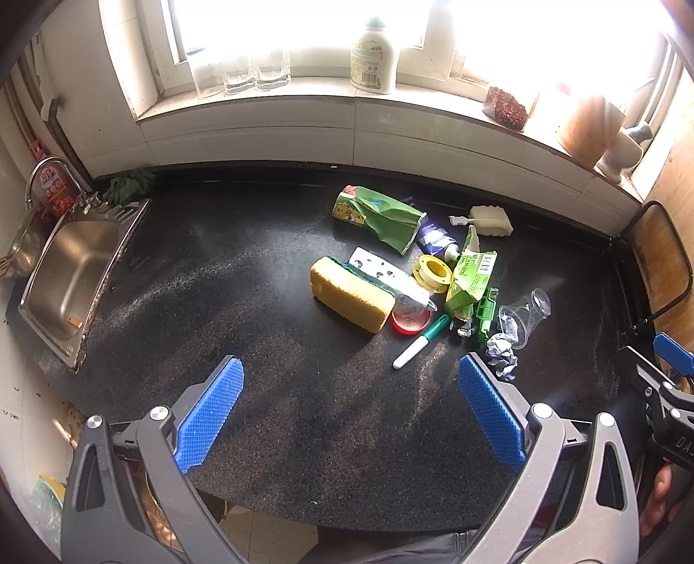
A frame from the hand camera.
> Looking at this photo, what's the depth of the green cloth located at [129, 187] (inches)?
About 16.7 in
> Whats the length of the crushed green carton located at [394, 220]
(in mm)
About 125 mm
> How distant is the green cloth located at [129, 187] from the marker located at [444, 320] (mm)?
About 685 mm
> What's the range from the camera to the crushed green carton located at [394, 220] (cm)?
About 36.9 cm
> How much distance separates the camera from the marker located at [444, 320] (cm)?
About 33.4 cm
